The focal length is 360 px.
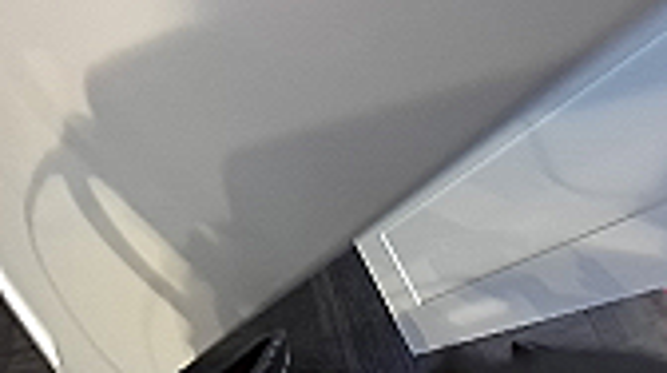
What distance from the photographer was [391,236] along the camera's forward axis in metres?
0.904

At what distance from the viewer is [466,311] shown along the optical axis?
29.84 inches

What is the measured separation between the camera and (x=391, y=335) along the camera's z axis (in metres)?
0.988

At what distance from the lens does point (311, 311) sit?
2.963 ft

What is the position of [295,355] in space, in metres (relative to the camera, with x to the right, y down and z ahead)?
(-0.076, 0.367, 0.820)

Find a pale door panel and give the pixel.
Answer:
(252, 128)

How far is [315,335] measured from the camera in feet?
2.882

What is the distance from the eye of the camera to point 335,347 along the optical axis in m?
0.888

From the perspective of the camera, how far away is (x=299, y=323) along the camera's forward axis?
34.26 inches

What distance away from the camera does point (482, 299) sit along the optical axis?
2.376 ft
